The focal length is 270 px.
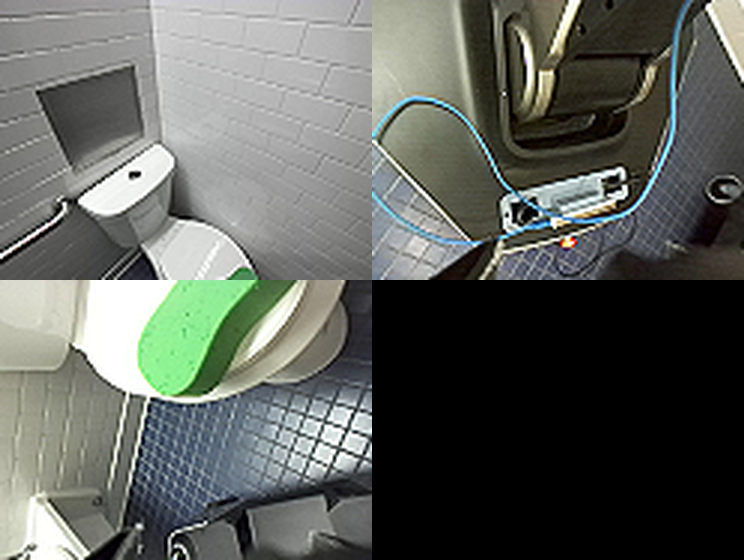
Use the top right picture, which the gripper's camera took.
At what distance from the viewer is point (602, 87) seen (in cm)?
31.7

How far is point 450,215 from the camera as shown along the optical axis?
1.005 ft

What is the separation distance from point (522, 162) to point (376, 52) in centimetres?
20.9

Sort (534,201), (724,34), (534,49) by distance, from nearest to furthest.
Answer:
(534,49)
(534,201)
(724,34)

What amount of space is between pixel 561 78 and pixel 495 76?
80mm

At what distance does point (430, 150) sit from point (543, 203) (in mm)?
169

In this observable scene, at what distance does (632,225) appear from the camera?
998 millimetres

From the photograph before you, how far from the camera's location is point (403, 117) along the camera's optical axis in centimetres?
27.8

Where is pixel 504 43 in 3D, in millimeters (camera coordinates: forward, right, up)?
(304, -62, 111)

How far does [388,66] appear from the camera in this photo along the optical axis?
273 mm

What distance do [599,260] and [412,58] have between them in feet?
2.869

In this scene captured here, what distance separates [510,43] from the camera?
297 mm

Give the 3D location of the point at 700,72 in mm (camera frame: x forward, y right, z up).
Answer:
(1083, 543, 256)

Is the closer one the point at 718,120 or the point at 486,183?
the point at 486,183

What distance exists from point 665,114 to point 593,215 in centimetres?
22.9

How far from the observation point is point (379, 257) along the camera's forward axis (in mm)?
553

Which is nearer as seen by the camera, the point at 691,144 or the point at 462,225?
the point at 462,225

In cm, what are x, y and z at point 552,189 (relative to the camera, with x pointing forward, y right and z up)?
(38.0, -0.9, -7.0)

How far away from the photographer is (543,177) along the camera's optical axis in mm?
372

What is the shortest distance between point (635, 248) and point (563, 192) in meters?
0.769

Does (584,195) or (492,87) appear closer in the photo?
(492,87)

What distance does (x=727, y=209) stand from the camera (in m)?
1.338

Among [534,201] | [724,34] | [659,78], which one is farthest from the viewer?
[724,34]
